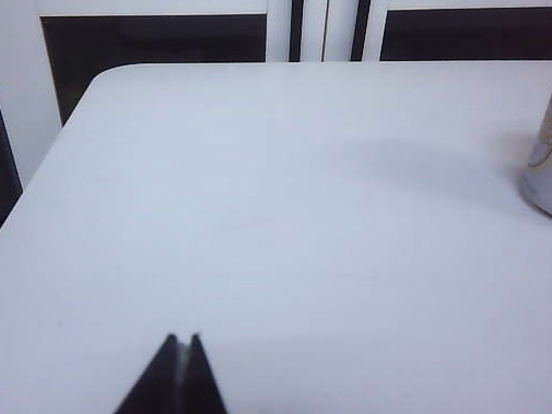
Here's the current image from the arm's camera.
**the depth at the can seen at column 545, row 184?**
30.8 centimetres

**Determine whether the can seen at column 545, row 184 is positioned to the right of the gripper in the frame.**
Yes

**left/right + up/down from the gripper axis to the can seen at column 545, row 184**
20.1 centimetres right / 8.7 centimetres down

